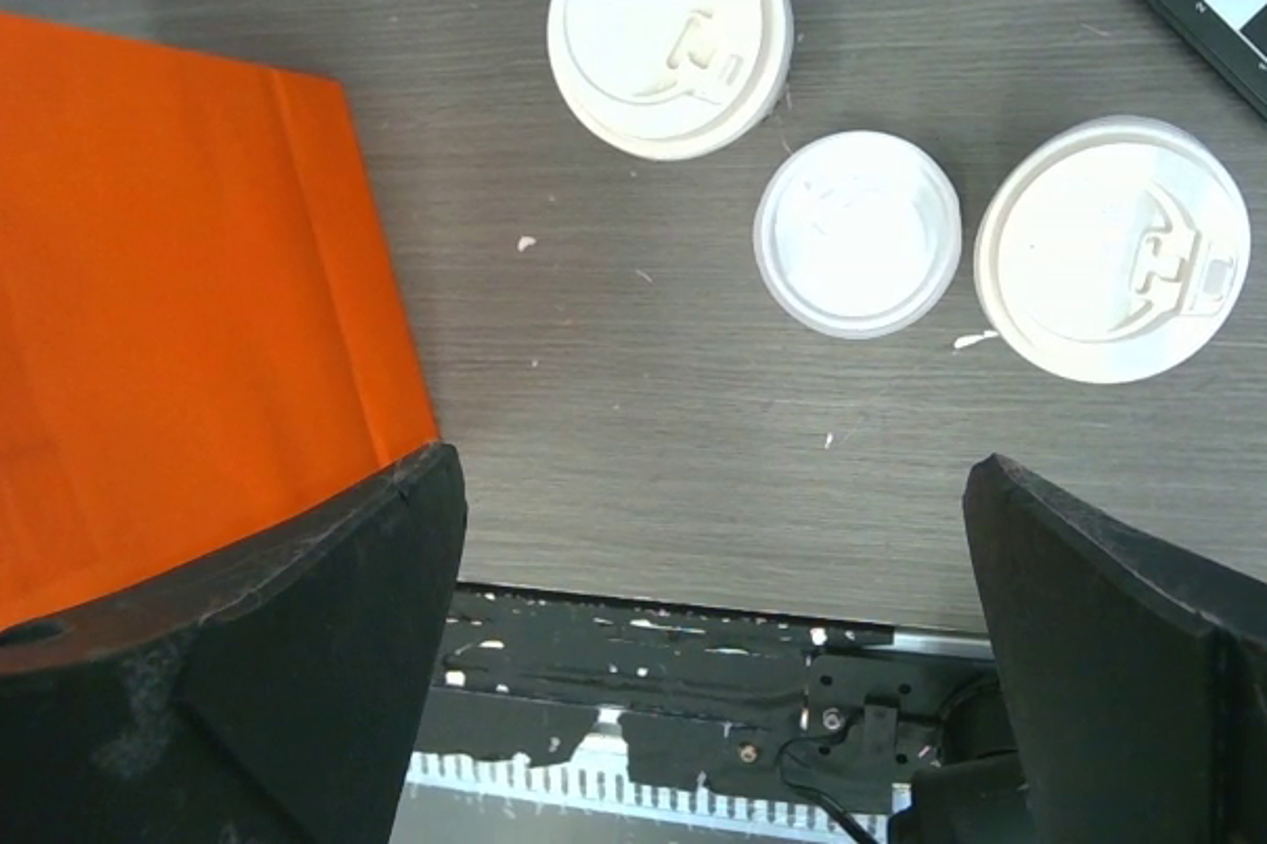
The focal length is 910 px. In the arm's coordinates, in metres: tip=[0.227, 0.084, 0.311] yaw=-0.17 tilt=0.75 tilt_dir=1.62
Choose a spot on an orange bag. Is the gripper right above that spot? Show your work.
Orange bag: at (139, 367)
Spot straight below the gripper: (842, 306)
Offset right in the image: about -0.237 m
Offset up in the image: about -0.011 m
Image right, in the arm's axes = (cos(yaw), sin(yaw)) = (cos(-0.17), sin(-0.17)) = (0.986, -0.169)
Image up, in the arm's axes = (-sin(yaw), cos(yaw)) = (0.169, 0.986)
Move = offset right * image right + offset up * image up = -0.237 * (0.986, -0.169) + (-0.011) * (0.169, 0.986) = (-0.236, 0.029) m
Goal = tip + move = (0.227, 0.084) + (-0.236, 0.029) = (-0.009, 0.113) m
Distance to move = sqrt((-0.236)^2 + 0.029^2) = 0.238 m
Lined up (within 0.02 m)? 0.238 >= 0.02, so no
